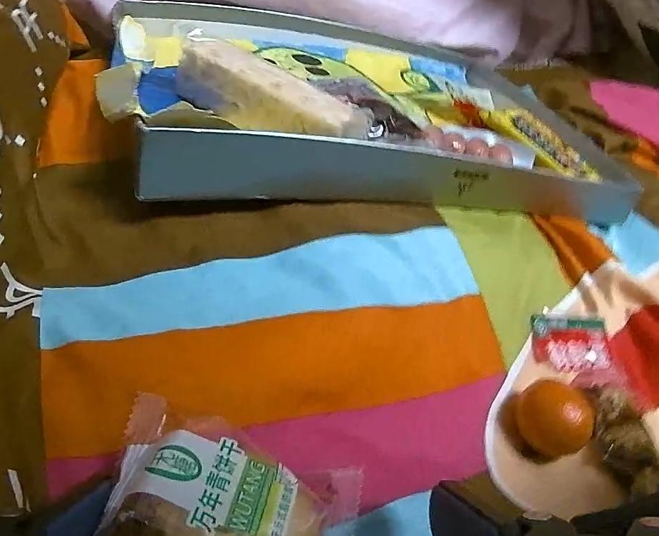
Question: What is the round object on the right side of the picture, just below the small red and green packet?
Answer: It is an orange citrus fruit, like a mandarin.

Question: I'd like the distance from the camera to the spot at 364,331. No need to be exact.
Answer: 21 cm

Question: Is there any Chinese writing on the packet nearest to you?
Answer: Yes, there is.

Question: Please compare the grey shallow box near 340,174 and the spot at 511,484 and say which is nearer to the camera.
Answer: the spot at 511,484

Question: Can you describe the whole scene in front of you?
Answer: I see a colourful striped cloth with a shallow grey box near the top, holding assorted packaged items. More food items lie on the cloth, some near the bottom edge and some on the right. Dark gripper parts show at the bottom of the view.

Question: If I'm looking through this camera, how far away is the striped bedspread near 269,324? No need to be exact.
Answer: 20 cm

